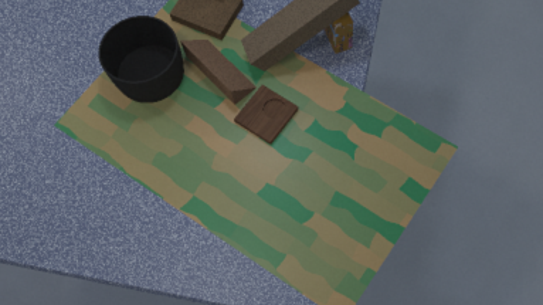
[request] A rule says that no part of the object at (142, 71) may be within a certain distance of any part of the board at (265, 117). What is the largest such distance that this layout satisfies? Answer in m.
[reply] 0.118
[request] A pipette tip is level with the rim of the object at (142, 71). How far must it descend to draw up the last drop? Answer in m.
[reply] 0.074
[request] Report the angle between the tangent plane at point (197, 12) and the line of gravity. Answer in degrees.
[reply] 90
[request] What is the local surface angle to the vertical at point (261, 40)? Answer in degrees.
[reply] 59
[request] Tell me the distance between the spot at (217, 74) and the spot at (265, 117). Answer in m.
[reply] 0.107
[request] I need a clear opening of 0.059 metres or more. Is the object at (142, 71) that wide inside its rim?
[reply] yes
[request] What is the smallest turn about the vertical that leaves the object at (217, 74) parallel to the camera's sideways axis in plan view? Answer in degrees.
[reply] 49
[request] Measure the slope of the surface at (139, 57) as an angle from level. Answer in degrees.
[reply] 1
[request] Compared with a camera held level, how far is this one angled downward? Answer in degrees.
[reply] 66
